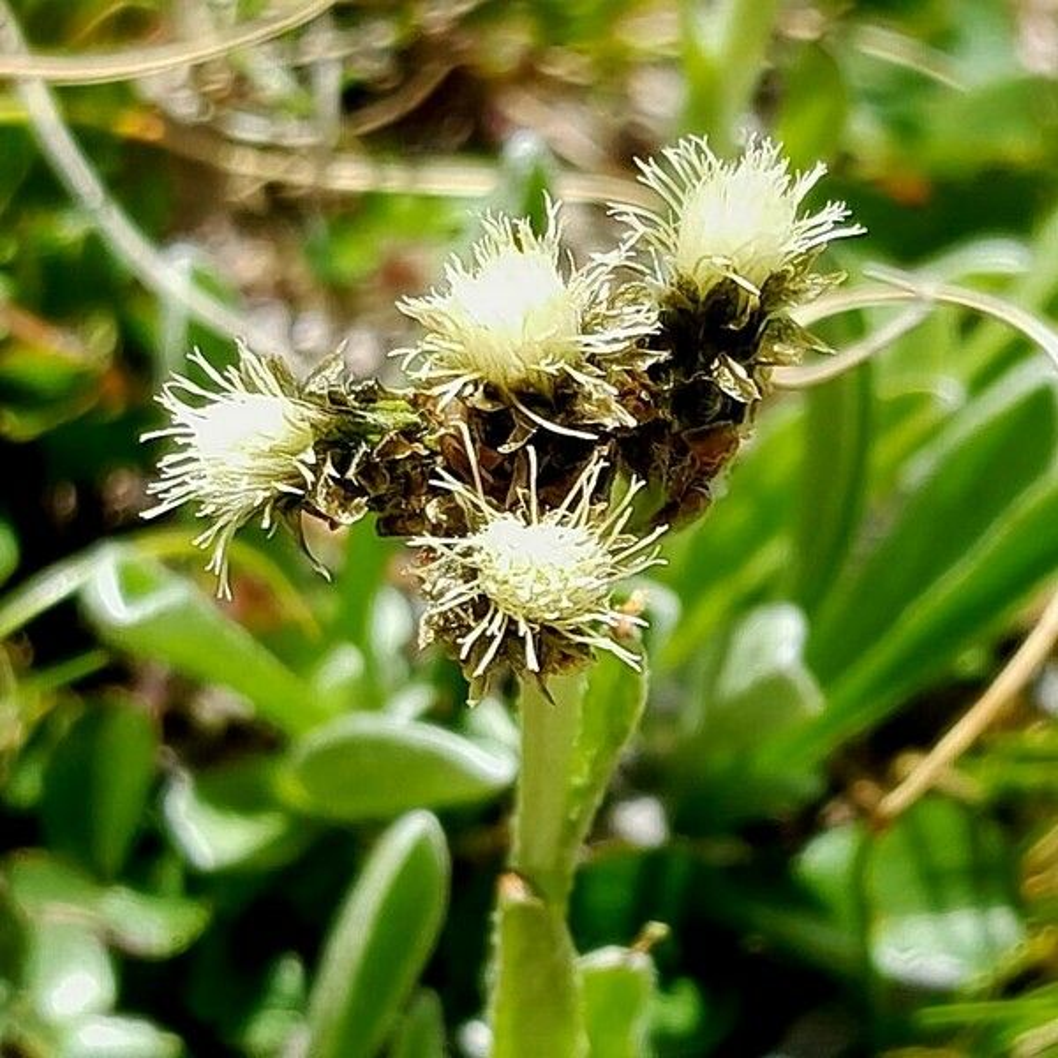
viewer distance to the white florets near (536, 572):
7.0 centimetres
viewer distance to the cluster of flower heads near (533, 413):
7.3 centimetres
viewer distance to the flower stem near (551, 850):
8.4 centimetres
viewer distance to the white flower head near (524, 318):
7.2 centimetres
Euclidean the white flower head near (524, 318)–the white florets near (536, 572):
0.7 centimetres
